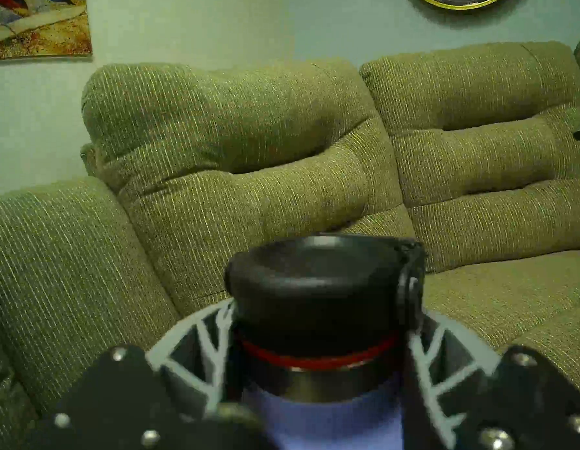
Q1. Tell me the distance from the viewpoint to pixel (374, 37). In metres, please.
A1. ~1.400 m

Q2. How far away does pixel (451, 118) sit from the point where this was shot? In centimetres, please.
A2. ~88.0 cm

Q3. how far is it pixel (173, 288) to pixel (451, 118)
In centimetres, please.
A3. ~87.9 cm

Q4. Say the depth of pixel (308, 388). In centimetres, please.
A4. ~8.9 cm

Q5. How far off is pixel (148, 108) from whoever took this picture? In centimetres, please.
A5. ~56.6 cm

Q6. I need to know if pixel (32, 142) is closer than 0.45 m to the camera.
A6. nope

